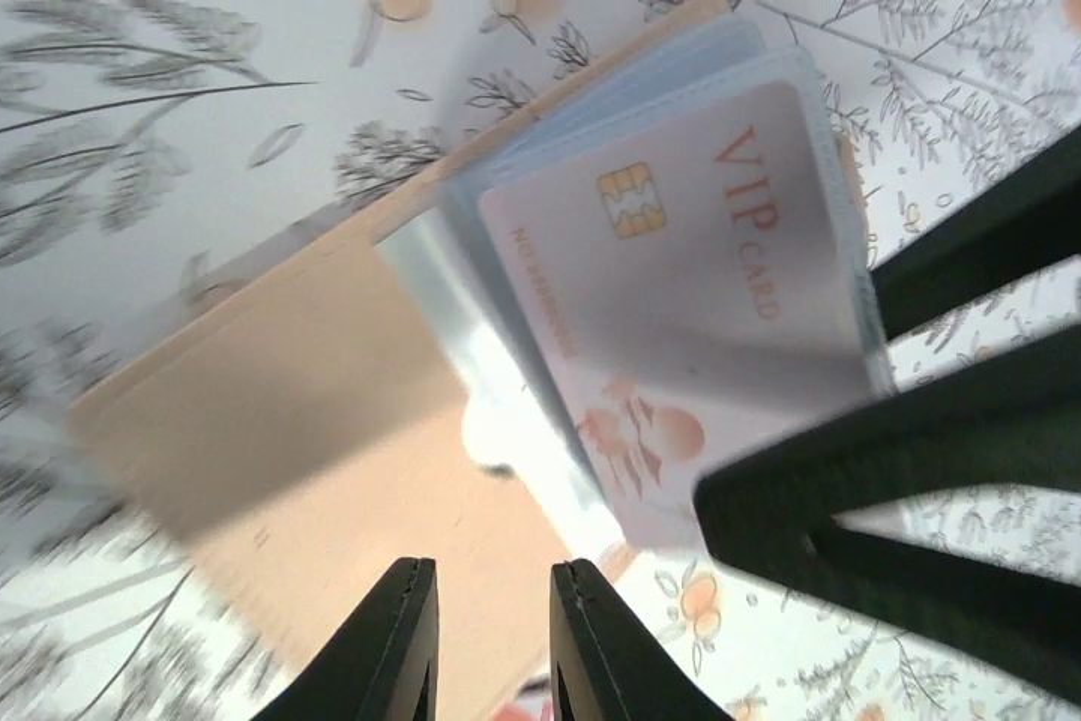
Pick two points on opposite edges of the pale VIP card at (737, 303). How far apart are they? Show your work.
True span ≈ 5.6 cm
Endpoints: (557, 383), (847, 256)
Span in pixels = √((847 - 557)² + (383 - 256)²) = 317 px
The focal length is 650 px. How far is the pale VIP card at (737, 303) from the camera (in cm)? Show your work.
Depth = focal length × true span / span in pixels = 650 × 5.6 / 317 = 11.5 cm
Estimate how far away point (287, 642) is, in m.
0.125
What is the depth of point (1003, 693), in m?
0.263
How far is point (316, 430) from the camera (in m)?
0.122
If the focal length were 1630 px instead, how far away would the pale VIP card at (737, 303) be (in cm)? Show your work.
Depth = focal length × true span / span in pixels = 1630 × 5.6 / 317 = 28.8 cm
